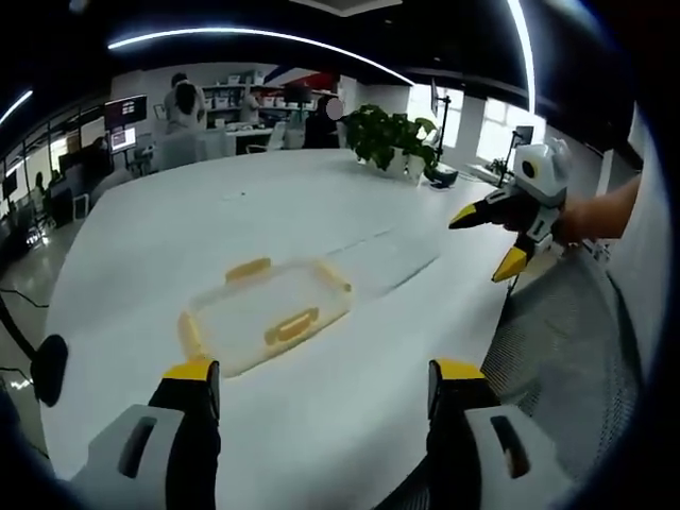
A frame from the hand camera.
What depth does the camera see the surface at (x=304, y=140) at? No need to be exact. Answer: 7 ft
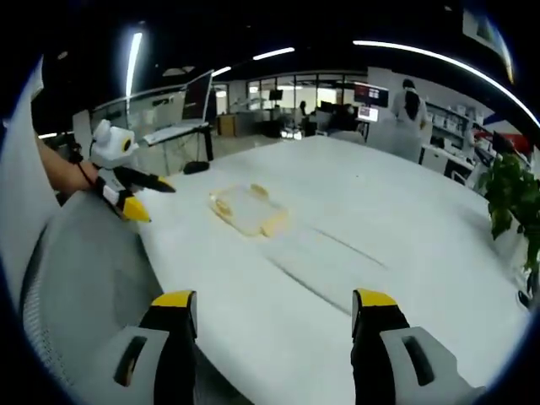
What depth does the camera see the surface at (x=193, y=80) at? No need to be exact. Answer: 2 ft
